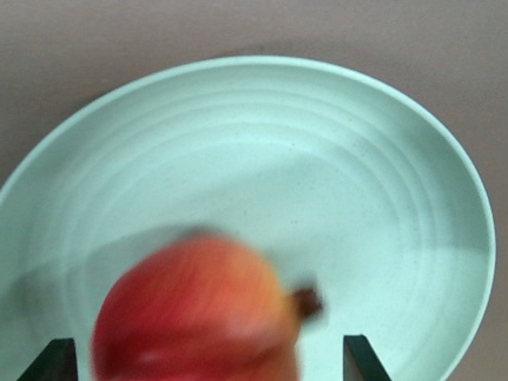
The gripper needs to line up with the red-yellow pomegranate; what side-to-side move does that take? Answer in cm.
Looks like 0.3 cm to the left.
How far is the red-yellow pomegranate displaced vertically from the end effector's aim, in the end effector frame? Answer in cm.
Jog 0.7 cm up.
